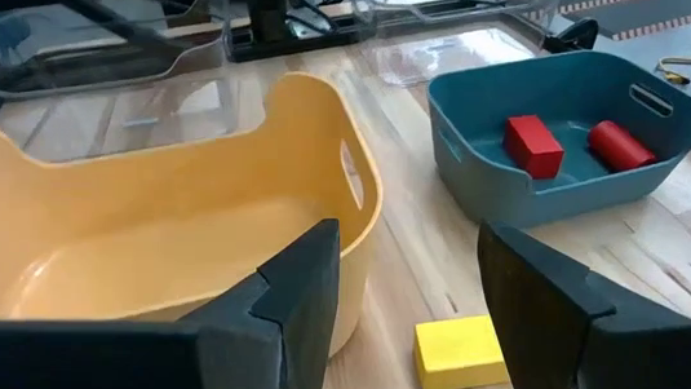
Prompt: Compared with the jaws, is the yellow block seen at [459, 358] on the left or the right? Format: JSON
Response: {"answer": "right"}

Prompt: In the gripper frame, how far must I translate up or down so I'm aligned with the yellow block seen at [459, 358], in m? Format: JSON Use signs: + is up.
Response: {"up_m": -0.127}

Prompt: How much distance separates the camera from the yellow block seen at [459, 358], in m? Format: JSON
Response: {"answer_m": 0.235}

